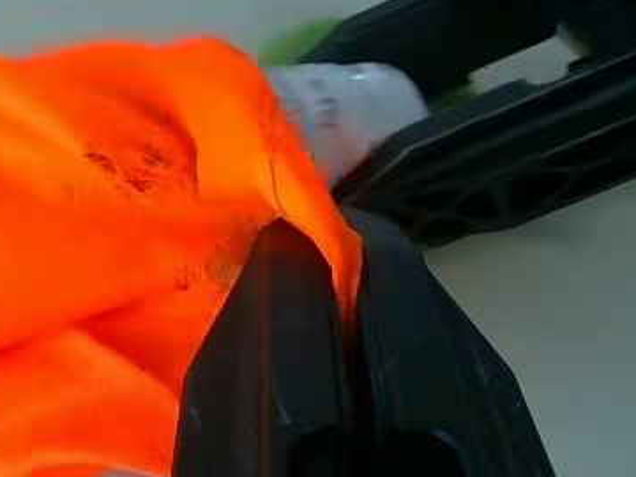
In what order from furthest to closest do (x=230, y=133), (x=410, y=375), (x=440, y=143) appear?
(x=440, y=143) > (x=230, y=133) > (x=410, y=375)

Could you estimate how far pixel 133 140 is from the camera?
0.11m

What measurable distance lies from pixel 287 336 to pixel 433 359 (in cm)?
1.4

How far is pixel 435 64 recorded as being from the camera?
18.5cm

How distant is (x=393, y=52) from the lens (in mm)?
180

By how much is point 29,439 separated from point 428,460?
0.269 ft

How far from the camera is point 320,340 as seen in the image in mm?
70

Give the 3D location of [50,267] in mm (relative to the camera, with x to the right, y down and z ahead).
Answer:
(-45, 5, 113)

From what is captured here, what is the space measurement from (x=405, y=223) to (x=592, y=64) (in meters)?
0.05

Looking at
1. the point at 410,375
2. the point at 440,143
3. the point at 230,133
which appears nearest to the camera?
the point at 410,375

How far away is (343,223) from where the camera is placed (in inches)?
3.20

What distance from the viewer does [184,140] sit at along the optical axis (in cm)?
10.8

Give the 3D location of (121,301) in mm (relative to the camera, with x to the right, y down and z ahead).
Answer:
(-32, 10, 112)

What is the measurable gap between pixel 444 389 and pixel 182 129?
60 millimetres

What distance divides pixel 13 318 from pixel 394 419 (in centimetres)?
7.8

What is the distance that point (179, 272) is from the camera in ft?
0.36

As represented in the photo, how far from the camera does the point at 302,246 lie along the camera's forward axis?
0.261ft

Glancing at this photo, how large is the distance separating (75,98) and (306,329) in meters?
0.07

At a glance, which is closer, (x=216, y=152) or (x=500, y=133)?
(x=216, y=152)

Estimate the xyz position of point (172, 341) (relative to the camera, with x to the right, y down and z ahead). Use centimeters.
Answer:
(-2.4, 1.7, 11.5)

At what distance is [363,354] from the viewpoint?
70 mm

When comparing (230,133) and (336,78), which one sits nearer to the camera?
(230,133)

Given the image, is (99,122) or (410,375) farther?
(99,122)
